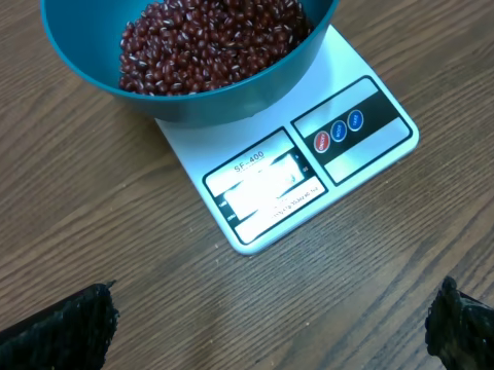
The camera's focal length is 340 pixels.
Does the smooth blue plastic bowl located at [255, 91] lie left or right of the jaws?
left
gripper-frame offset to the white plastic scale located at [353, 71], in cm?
right by 5.5 cm, then up by 4.1 cm, then forward by 18.5 cm
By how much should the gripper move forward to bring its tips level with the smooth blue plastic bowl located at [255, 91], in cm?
9.6 cm
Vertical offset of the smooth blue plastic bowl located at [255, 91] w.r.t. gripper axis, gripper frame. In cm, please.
up by 4.2 cm
